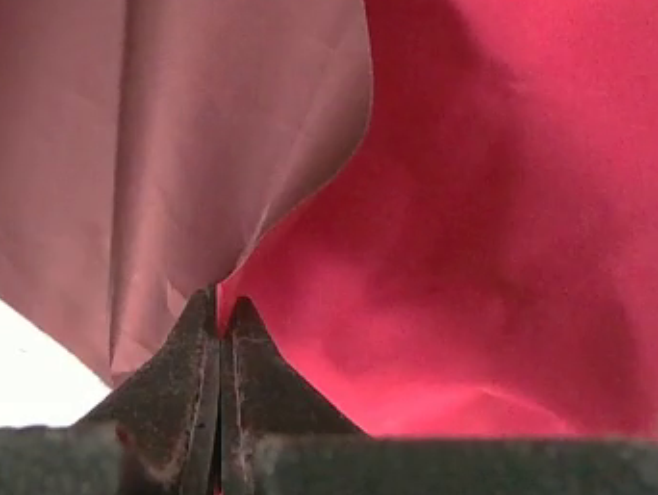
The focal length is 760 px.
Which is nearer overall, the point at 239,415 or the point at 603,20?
the point at 239,415

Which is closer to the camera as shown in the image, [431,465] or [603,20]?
[431,465]

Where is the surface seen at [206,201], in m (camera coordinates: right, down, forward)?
(-0.032, -0.012, 0.194)

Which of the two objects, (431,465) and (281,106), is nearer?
(431,465)

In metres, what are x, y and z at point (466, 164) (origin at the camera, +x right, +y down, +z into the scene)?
(0.036, -0.022, 0.205)

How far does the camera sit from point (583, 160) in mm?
199

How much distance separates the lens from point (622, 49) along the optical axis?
0.636ft

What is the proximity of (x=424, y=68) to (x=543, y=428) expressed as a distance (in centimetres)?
10.0

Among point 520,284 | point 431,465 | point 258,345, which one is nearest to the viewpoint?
point 431,465

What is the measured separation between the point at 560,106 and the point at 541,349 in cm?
6.3

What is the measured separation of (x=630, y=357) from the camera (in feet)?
0.664

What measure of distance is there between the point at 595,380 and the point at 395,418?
52 mm

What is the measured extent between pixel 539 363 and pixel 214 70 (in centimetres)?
11.4

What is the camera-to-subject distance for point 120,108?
0.213m

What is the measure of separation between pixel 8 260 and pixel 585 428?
174 mm

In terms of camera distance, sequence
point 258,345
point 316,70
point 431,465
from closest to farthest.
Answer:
1. point 431,465
2. point 258,345
3. point 316,70

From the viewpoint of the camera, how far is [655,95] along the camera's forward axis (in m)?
0.194

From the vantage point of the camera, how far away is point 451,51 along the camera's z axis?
0.661 feet

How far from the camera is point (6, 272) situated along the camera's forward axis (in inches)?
9.10

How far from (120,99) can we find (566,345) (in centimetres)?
13.9

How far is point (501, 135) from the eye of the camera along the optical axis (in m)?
0.202

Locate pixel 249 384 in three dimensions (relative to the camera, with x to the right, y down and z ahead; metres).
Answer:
(-0.010, 0.017, 0.097)

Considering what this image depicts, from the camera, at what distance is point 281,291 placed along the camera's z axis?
0.213 m
